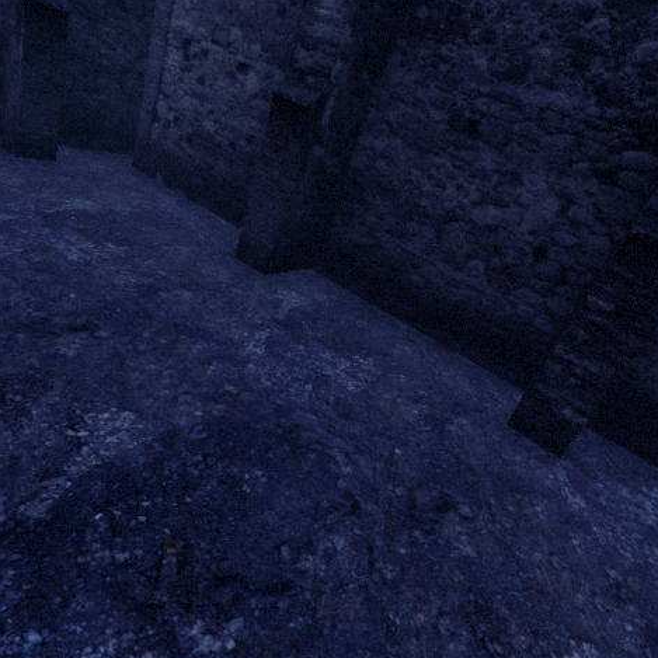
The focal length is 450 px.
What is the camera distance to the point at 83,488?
2558mm

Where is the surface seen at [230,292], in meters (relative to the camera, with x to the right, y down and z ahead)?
(-1.20, -0.44, 5.51)

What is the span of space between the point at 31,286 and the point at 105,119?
21.6ft

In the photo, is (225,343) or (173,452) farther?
(225,343)

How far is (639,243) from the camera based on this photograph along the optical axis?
3.90 m

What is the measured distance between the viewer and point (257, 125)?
7.33 metres

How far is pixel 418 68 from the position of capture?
19.0 ft

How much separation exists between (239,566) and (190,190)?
7.42 metres

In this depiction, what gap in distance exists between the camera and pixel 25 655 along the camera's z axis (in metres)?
1.83

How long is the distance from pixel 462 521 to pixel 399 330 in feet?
10.7

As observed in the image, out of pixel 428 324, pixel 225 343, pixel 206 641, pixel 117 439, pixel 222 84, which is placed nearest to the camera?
pixel 206 641

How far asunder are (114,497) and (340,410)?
6.62 ft

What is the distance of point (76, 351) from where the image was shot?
11.8 ft

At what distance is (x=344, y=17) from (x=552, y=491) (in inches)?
216

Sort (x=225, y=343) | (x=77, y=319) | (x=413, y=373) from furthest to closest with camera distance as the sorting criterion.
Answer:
(x=413, y=373)
(x=225, y=343)
(x=77, y=319)

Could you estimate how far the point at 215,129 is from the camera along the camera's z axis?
7.82 m

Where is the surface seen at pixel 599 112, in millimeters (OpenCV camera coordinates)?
(2956, -2352, 4871)

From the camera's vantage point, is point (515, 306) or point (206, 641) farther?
point (515, 306)

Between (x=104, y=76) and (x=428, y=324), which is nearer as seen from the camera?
(x=428, y=324)

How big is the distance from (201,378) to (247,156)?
499 cm

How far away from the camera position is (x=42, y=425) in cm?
285

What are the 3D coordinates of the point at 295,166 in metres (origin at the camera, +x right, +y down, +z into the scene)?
(-0.42, -2.07, 5.75)

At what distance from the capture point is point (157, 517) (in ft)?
8.39
